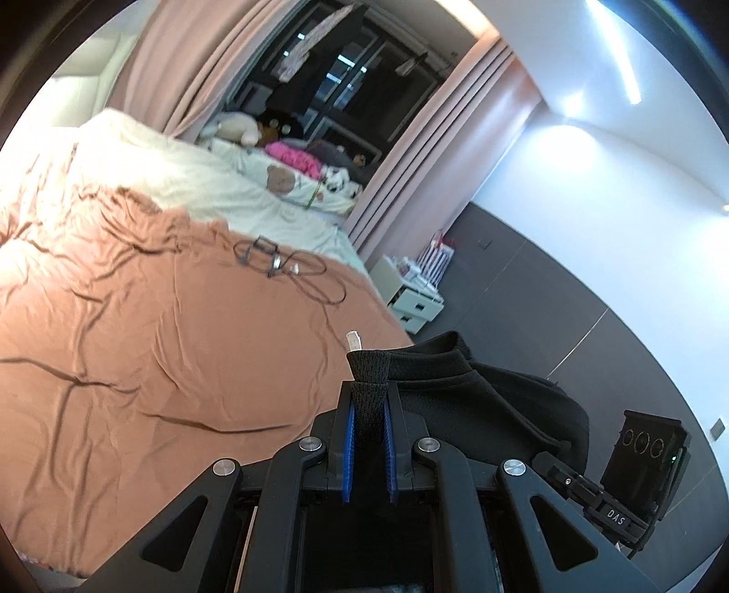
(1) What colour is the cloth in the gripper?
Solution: The cloth in the gripper is black.
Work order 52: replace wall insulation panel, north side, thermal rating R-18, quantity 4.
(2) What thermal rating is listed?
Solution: The listed thermal rating is R-18.
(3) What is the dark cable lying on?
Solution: On the bed
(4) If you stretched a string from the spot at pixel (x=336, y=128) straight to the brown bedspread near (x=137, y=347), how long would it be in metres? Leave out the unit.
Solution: 2.45
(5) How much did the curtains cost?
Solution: I can't tell the curtains' price from the photo.
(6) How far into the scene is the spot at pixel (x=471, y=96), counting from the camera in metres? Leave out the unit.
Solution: 1.28
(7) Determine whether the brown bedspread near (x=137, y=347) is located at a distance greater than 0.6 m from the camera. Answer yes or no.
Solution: No.
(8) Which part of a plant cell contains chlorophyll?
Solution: The chloroplast
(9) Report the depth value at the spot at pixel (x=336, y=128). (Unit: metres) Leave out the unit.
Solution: 2.12
